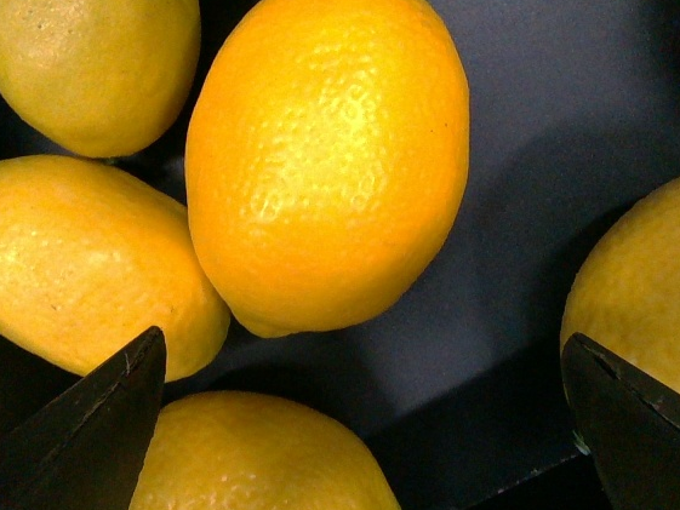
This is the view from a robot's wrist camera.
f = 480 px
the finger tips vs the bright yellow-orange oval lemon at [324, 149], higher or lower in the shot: Lower.
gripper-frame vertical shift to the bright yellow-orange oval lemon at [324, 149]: Up 40 millimeters.
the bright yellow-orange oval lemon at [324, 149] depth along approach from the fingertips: 8 millimeters.
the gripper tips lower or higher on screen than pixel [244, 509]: Higher.
